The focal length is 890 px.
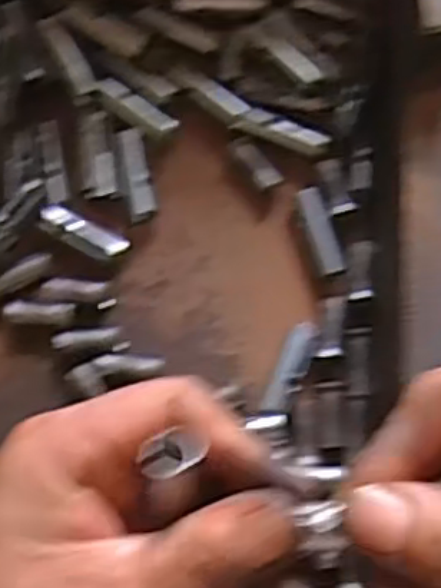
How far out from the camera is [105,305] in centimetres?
36.3

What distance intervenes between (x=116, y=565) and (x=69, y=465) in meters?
0.028

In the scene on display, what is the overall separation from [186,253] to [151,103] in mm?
63

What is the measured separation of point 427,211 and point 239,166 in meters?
0.088

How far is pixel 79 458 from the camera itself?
22.6 centimetres

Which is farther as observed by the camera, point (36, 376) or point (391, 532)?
point (36, 376)

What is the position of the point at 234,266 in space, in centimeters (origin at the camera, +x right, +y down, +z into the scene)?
(0.5, -1.1, 36.9)

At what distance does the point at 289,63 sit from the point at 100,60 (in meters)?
0.080

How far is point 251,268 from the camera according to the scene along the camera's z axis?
1.209 ft

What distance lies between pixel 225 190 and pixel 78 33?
9.0cm

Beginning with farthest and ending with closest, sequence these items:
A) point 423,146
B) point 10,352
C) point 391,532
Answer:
point 10,352, point 423,146, point 391,532

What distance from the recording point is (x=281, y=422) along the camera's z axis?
0.340 m

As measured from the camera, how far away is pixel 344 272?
14.17 inches

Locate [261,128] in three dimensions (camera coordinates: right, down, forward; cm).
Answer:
(1.7, -6.9, 37.2)

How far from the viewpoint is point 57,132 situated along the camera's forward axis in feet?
1.214

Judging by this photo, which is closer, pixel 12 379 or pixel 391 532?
pixel 391 532

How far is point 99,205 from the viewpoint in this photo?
369 mm

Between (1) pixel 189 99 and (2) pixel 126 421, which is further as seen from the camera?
(1) pixel 189 99

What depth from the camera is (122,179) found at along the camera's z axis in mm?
368

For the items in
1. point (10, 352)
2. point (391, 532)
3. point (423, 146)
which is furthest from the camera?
point (10, 352)

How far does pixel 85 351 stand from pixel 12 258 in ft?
0.156

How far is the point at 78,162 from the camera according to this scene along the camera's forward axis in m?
0.368

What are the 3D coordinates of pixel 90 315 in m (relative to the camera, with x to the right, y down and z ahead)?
(-0.052, 0.009, 0.357)
